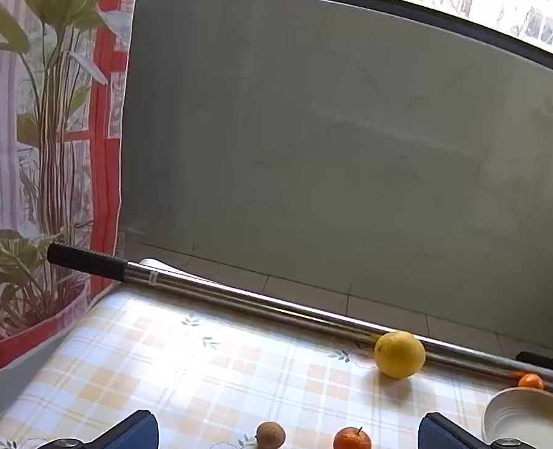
farther item, the small tangerine at [352, 444] vs the checked tablecloth at [186, 361] = checked tablecloth
the white plate at [542, 422] distance from viewpoint (cm) = 46
camera proximity the surface at [373, 294] vs the long metal pole at [296, 312] = long metal pole at [296, 312]
the surface at [541, 397] distance from viewpoint (cm) = 47
far object the surface at [117, 27] vs the surface at [238, 122] = surface at [238, 122]
estimated depth of the surface at [139, 5] (cm) = 142
the surface at [323, 136] distance from lens (cm) = 147
